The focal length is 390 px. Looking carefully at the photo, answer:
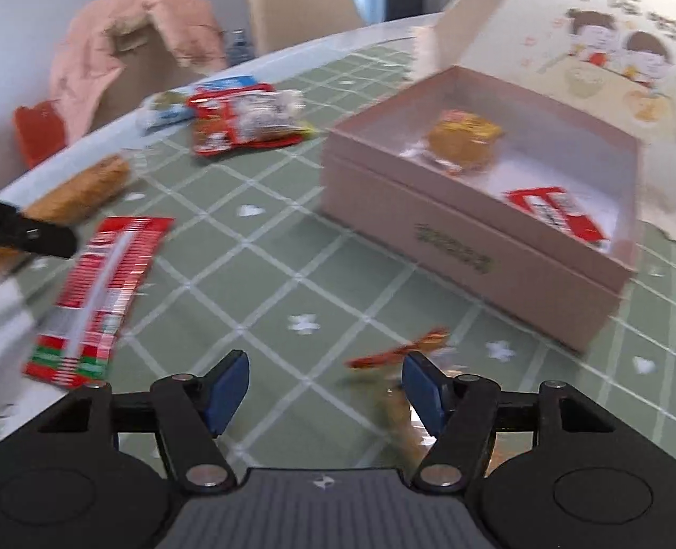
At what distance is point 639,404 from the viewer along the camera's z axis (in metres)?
0.175

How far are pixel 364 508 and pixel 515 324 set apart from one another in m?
0.195

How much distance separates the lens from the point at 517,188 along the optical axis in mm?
301

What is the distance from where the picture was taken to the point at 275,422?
179 mm

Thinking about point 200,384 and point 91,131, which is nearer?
point 200,384

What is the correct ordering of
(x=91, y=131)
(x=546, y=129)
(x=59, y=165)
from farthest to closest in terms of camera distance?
(x=91, y=131)
(x=59, y=165)
(x=546, y=129)

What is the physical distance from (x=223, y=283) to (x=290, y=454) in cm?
11.4

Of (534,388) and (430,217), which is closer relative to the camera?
(534,388)

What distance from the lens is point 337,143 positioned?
23.2cm

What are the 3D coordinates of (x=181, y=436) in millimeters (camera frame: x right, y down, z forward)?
(-29, 30, 65)

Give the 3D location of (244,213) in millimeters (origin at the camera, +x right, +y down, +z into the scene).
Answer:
(-68, -44, 281)

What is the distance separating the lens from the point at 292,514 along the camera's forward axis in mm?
49

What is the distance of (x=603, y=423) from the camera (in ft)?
0.218

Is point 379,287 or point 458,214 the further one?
point 379,287

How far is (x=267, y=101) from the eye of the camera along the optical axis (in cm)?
35.0

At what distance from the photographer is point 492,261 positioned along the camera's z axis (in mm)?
207

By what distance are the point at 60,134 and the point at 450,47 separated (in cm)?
156.2

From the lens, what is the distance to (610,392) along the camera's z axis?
183 millimetres

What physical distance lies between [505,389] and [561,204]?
17.5cm

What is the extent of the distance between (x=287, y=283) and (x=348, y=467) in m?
0.115

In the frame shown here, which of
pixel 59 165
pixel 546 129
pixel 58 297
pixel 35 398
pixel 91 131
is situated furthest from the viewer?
pixel 91 131

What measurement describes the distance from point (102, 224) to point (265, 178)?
13.6cm

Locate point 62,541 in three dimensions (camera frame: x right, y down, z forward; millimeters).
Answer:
(-36, 36, 34)
